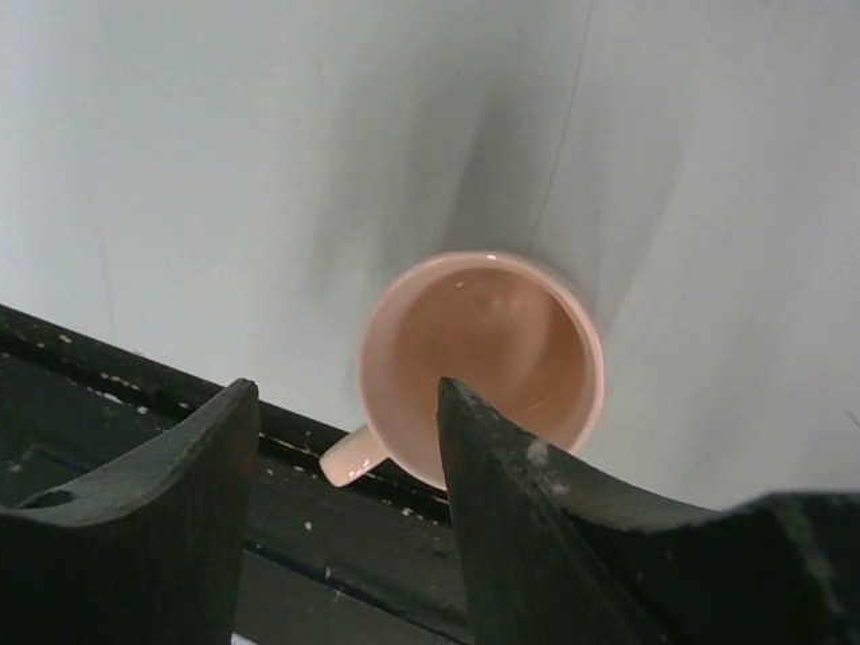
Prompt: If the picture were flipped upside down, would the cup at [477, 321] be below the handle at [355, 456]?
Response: yes

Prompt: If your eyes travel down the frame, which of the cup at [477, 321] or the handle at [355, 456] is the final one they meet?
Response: the handle

